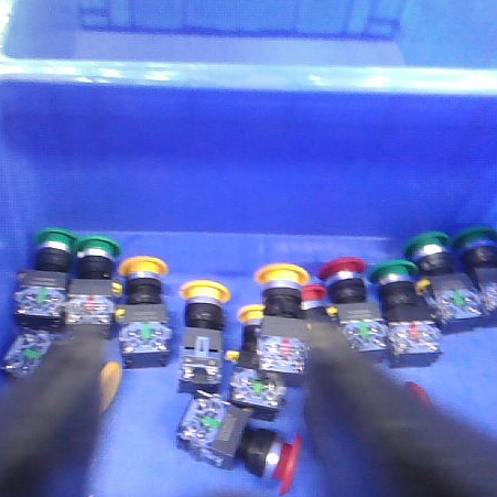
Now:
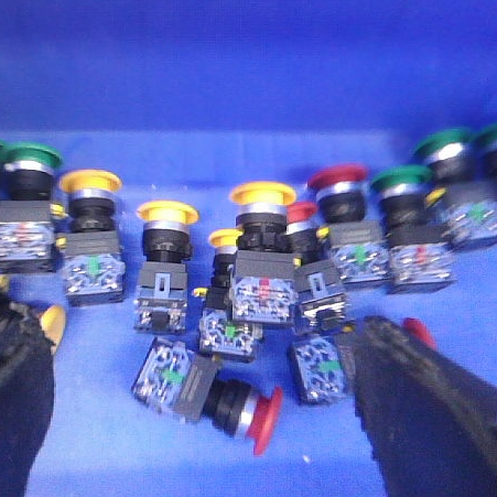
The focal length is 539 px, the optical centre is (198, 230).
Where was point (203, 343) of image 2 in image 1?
[235, 396]
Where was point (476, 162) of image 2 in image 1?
[455, 258]
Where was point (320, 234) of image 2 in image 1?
[329, 311]
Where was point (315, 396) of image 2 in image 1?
hidden
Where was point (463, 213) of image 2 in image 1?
[447, 298]
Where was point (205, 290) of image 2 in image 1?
[236, 353]
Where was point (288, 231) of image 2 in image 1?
[303, 307]
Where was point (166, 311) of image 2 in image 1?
[205, 368]
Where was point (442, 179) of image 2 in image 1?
[428, 271]
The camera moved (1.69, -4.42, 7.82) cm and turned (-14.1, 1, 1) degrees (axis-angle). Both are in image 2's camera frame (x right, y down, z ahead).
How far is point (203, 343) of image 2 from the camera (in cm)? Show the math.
In image 1: (235, 396)
Lens distortion: small
Without the rotation = (235, 396) rotated by (14.1, -1, -1) degrees = (226, 258)
Disparity in y = 258 − 343 = -85 px
Pixels from centre = 258 − 230 = 28 px
Depth = (focal length × move down − pixels from centre × move ahead) ÷ disparity = (539 × (-4.42) − 28 × 7.82) ÷ (-85) = (-2382.38 − 218.96) ÷ (-85) = -2601.34 ÷ (-85) = 30.6 cm
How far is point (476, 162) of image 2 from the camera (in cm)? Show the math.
In image 1: (455, 258)
Lens distortion: small
Without the rotation = (455, 258) rotated by (14.1, -1, -1) degrees = (447, 120)
Disparity in y = 120 − 162 = -42 px
Pixels from centre = 120 − 230 = -110 px
Depth = (focal length × move down − pixels from centre × move ahead) ÷ disparity = (539 × (-4.42) − (-110) × 7.82) ÷ (-42) = (-2382.38 − (-860.2)) ÷ (-42) = -1522.18 ÷ (-42) = 36.2 cm
